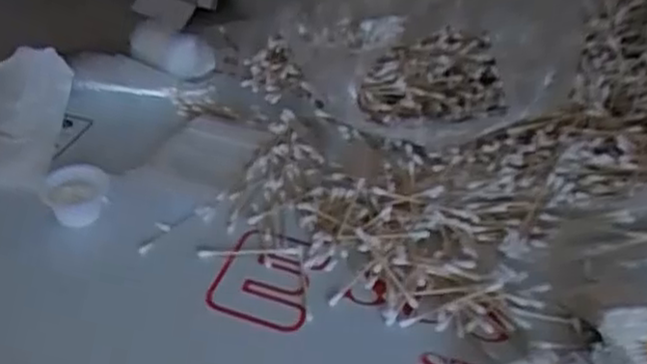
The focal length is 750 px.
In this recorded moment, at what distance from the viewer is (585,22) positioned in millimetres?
720

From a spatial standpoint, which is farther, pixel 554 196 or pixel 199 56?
pixel 199 56

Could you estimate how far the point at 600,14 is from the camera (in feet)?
2.364

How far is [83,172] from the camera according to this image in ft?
1.907

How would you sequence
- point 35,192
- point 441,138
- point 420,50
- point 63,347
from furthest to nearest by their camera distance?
1. point 420,50
2. point 441,138
3. point 35,192
4. point 63,347

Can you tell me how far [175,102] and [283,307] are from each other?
27.9 cm

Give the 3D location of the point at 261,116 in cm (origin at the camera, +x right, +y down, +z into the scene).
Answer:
(-5.7, -6.0, 68.4)

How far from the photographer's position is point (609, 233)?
1.866 ft

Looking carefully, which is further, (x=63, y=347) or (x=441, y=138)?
(x=441, y=138)

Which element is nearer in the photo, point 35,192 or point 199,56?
point 35,192

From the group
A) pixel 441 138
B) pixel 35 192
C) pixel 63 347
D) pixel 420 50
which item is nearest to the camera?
pixel 63 347

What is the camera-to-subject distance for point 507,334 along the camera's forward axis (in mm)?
514

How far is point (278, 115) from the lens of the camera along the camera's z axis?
676mm

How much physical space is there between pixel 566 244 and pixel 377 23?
0.255 m

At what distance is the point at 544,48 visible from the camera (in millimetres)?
694

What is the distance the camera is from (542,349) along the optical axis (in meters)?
0.491

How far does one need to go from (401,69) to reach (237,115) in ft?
0.504

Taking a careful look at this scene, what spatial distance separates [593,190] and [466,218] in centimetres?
9.9

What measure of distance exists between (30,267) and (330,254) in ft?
0.743

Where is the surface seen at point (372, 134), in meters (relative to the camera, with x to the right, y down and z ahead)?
(0.038, -0.039, 0.643)

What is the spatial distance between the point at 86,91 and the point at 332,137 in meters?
0.243

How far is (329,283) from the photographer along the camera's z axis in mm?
530

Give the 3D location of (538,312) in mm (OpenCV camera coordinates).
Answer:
(139, 87, 532)
